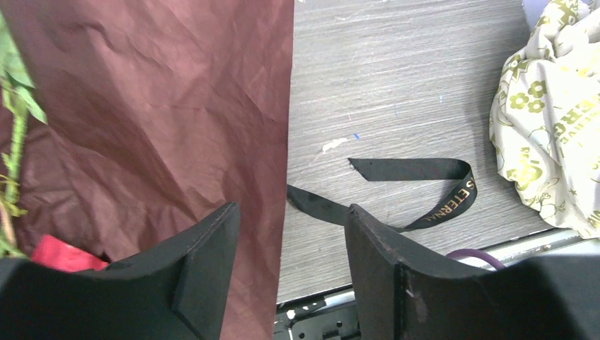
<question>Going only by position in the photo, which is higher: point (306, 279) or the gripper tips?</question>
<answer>the gripper tips</answer>
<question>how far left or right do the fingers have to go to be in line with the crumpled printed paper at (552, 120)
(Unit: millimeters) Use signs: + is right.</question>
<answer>239</answer>
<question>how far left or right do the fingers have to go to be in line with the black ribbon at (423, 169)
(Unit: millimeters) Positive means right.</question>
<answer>147</answer>
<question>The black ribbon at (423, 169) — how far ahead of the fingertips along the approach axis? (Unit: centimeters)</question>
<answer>14.3</answer>
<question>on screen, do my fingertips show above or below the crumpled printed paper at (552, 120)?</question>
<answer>below</answer>
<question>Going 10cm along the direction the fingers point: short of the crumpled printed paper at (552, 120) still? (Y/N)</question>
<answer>Y</answer>
